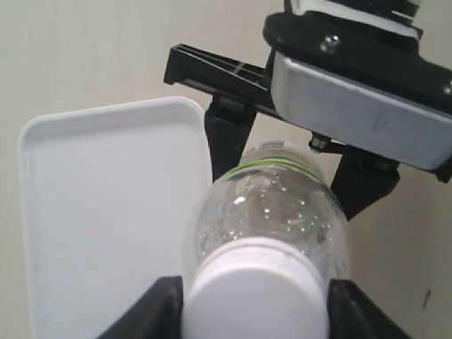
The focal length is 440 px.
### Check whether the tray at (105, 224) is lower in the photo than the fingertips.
no

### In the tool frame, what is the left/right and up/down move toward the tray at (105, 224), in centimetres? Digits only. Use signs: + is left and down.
[+13.7, +9.5]

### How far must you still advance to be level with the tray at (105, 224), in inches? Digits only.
10.5

